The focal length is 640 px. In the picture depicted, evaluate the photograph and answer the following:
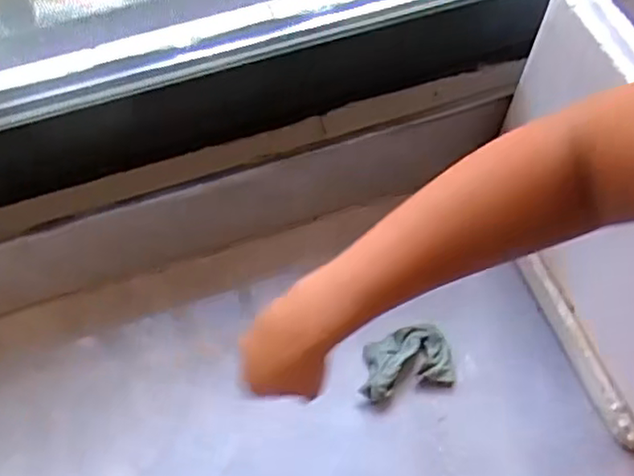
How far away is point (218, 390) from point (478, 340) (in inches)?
10.95

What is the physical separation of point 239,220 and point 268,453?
23.7 cm

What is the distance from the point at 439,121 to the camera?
65.7 cm

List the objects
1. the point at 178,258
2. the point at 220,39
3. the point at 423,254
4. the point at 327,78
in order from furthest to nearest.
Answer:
the point at 178,258, the point at 327,78, the point at 220,39, the point at 423,254

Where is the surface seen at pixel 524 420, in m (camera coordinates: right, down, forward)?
(0.209, 0.183, 0.652)

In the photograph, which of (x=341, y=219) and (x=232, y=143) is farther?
(x=341, y=219)

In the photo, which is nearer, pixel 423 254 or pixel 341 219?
pixel 423 254

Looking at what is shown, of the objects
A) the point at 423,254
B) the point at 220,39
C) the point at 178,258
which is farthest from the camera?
the point at 178,258

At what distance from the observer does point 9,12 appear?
0.570 meters

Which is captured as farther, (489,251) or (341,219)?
(341,219)

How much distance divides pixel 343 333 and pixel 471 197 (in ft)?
0.378

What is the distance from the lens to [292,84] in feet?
1.993

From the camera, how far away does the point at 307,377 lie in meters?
0.434

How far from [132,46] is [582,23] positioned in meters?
0.415

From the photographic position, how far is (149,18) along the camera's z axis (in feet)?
2.018

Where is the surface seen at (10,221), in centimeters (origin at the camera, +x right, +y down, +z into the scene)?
(-28.8, -1.5, 59.2)

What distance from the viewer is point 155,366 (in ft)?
2.199

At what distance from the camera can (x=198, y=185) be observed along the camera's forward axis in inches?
24.39

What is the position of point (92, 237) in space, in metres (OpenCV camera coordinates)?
(-0.222, 0.000, 0.626)

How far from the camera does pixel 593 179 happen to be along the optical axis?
36.1cm

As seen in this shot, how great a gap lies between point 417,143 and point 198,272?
28.1cm

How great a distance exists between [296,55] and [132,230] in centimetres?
23.6

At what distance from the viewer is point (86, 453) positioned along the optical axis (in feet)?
2.085
